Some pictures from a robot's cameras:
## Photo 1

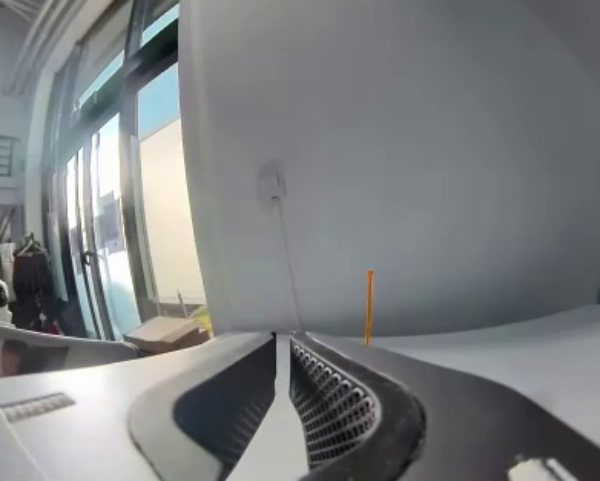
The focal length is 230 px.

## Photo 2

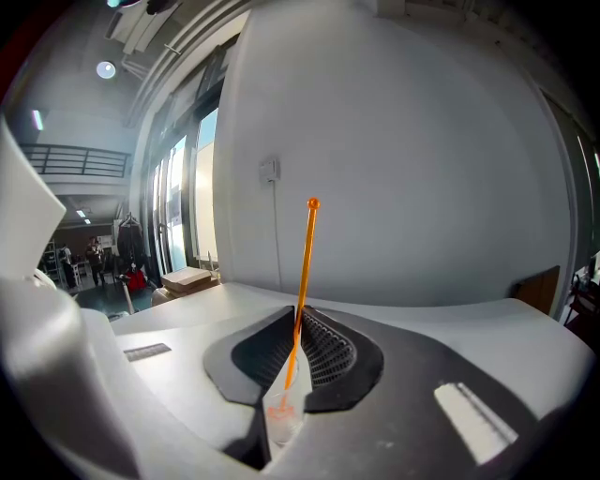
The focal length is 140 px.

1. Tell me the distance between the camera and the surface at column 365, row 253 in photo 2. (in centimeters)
46 cm.
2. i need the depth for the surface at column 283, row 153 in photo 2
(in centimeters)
54 cm.
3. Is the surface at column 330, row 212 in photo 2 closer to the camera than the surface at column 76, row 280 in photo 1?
Yes.
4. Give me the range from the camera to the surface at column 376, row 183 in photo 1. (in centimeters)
65 cm.
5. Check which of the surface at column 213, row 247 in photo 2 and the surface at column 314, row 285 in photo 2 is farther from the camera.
The surface at column 213, row 247 in photo 2.
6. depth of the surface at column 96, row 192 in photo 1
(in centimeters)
168 cm.
